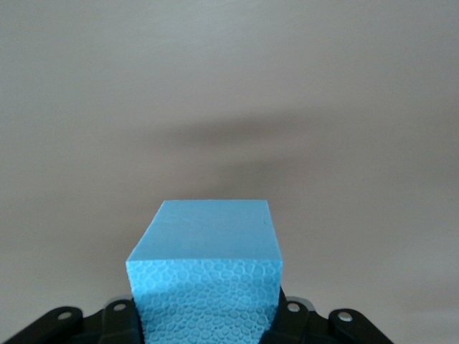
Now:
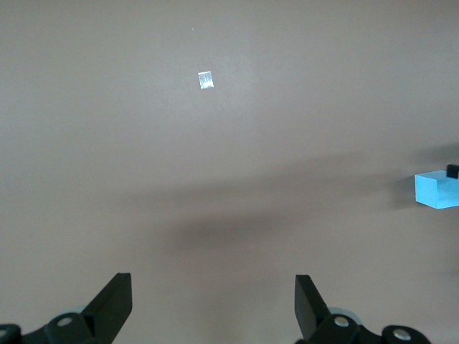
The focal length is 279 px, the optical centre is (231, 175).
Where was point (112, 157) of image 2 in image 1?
out of view
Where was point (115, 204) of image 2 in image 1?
out of view
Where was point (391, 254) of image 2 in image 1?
[388, 230]
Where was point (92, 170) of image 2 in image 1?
out of view
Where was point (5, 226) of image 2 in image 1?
out of view
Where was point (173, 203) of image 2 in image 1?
[41, 170]
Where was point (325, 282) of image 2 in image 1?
[290, 270]
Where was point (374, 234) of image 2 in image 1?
[362, 204]
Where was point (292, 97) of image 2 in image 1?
out of view
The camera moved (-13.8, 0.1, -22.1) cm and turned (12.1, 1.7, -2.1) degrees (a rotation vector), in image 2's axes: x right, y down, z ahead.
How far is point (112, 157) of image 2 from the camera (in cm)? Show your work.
Match in image 1: out of view, so can't triangulate
Depth by eye ≈ 53.6 cm
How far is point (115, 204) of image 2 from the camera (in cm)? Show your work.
Match in image 1: out of view, so can't triangulate
Depth by eye ≈ 55.4 cm
